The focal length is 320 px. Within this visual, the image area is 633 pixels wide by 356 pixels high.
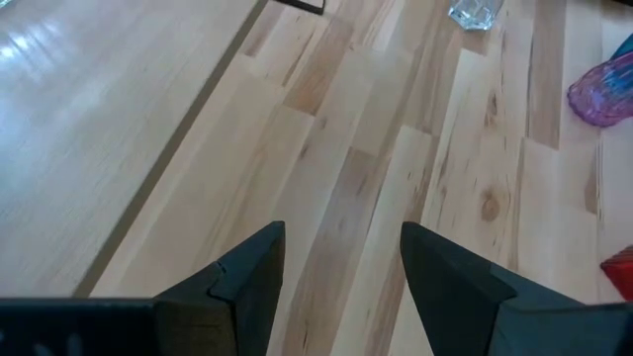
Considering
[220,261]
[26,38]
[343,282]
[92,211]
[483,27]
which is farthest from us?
[483,27]

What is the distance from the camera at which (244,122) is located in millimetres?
326

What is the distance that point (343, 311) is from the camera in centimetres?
26.6

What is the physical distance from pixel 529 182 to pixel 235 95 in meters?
0.324

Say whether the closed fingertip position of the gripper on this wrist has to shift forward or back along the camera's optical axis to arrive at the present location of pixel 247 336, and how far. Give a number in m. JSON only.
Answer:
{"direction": "back", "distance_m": 0.045}

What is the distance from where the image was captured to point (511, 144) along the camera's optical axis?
13.90 inches

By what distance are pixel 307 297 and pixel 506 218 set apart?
0.212 m

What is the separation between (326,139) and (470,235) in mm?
168

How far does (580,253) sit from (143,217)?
412mm

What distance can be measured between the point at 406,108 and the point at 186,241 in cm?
26.3

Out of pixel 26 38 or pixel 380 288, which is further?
pixel 380 288

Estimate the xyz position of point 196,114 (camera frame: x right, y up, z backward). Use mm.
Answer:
(-64, 35, -166)

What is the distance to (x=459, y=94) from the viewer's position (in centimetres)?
37.3

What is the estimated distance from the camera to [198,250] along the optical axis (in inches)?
10.69

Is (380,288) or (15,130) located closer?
(15,130)

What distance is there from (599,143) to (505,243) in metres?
0.189

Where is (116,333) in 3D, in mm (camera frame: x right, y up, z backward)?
(-22, -17, -35)

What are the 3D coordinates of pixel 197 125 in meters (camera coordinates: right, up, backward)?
(-0.121, 0.056, -0.318)

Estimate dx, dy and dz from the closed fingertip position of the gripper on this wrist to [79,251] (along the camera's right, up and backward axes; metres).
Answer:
(-0.105, -0.009, -0.016)

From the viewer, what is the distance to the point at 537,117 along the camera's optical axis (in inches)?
14.67

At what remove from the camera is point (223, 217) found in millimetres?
285

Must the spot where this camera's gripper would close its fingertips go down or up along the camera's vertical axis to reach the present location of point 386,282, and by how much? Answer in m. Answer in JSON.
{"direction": "down", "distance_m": 0.070}

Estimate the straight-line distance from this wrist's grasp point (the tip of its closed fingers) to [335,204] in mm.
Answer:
193

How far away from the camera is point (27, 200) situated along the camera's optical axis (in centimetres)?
13.1

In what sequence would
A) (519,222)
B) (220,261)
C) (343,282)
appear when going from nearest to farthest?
1. (220,261)
2. (343,282)
3. (519,222)

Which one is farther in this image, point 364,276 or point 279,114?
point 279,114

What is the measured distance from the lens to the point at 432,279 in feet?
0.276
